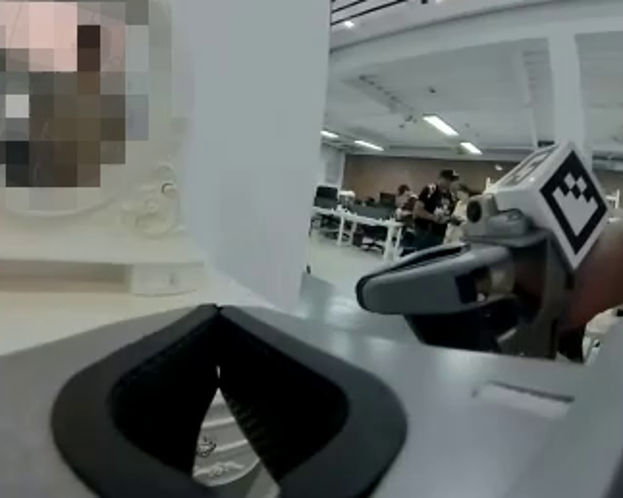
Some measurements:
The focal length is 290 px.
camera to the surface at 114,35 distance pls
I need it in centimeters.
44.6
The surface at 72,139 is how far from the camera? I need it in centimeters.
45.7
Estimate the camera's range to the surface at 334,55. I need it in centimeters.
322.6
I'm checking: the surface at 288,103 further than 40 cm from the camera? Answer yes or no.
yes
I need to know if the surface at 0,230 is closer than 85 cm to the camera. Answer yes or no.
yes
